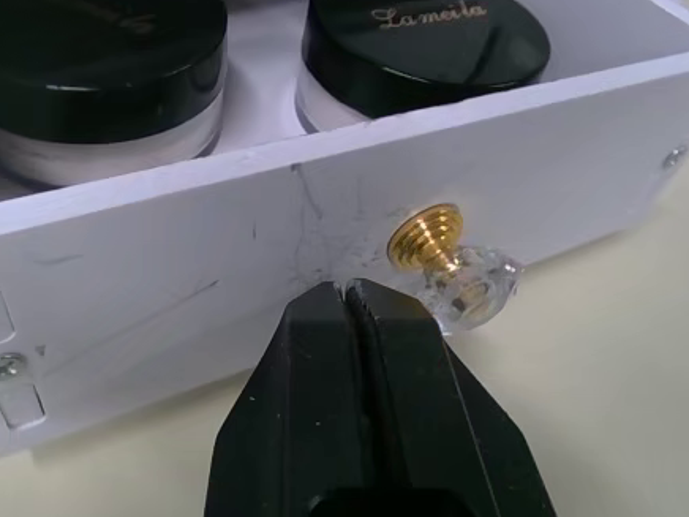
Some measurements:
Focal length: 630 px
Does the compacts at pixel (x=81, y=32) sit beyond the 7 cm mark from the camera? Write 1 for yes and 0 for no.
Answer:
1
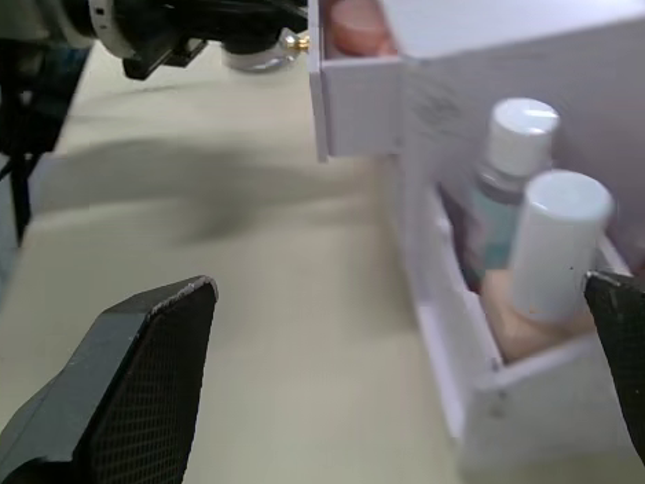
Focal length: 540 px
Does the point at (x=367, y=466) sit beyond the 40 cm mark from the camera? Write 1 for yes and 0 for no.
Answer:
0
